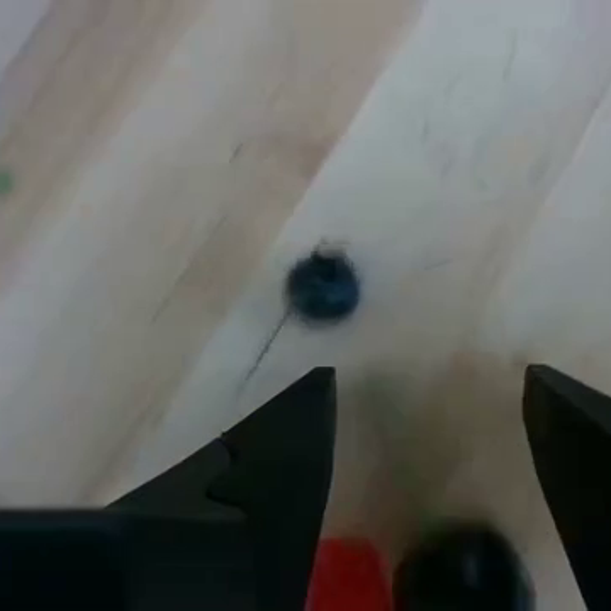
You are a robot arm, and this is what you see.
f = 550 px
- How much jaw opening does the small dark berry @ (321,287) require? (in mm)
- 15 millimeters wide.
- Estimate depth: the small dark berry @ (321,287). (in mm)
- Close to 108 millimeters.
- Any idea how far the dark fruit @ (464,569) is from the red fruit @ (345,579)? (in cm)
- It comes to 2 centimeters.
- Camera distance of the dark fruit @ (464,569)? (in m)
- I'd say 0.10 meters.
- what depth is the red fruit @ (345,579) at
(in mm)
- I'd say 103 millimeters.
